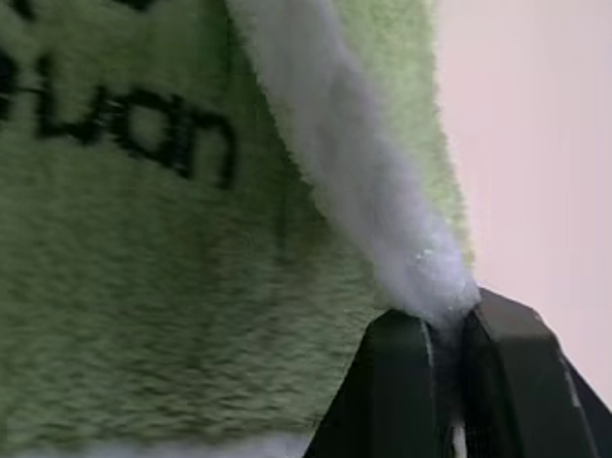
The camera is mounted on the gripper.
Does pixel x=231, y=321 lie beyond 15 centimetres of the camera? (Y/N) N
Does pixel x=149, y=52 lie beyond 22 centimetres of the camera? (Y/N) N
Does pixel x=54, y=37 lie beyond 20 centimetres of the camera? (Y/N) N
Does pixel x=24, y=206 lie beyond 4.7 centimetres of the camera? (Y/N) Y
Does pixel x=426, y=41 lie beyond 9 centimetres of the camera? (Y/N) Y
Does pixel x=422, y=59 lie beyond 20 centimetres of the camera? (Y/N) N
